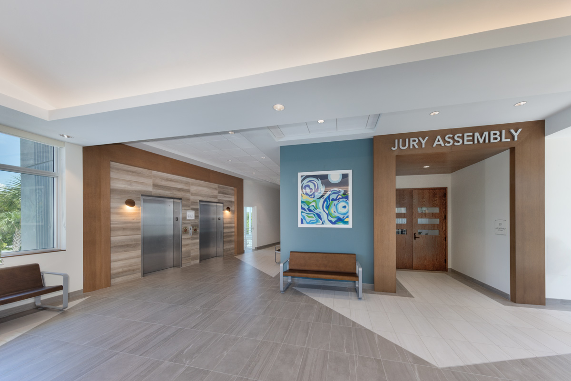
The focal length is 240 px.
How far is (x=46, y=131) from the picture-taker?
4.41 metres

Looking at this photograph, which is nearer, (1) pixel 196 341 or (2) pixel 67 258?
(1) pixel 196 341

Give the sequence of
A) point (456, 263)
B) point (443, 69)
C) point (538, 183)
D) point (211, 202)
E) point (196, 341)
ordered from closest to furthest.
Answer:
point (443, 69) < point (196, 341) < point (538, 183) < point (456, 263) < point (211, 202)

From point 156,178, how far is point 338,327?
635 cm

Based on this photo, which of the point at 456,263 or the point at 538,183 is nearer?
the point at 538,183

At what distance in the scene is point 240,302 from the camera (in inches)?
187

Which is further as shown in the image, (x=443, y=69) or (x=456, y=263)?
(x=456, y=263)

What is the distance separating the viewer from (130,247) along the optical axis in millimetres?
6355

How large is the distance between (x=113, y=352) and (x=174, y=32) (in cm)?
396

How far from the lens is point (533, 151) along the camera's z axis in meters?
4.49

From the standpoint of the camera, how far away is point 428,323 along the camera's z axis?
12.4ft

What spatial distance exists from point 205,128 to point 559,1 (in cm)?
452

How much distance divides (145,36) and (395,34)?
108 inches

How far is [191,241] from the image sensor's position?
8.45m

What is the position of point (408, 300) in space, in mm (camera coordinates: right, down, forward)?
(2427, 2187, 4734)

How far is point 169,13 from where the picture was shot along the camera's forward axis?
7.78 feet

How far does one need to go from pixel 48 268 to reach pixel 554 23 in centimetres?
809

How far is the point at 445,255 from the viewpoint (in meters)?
7.11

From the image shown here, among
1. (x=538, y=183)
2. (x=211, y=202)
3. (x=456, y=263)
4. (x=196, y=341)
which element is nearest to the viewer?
(x=196, y=341)

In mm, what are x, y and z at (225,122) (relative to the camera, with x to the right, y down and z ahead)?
(-1012, -1152, 4020)

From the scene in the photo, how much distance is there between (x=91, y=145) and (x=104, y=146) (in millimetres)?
363

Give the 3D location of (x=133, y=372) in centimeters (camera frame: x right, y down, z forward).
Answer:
(-170, 204, 268)

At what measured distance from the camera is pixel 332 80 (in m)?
2.80
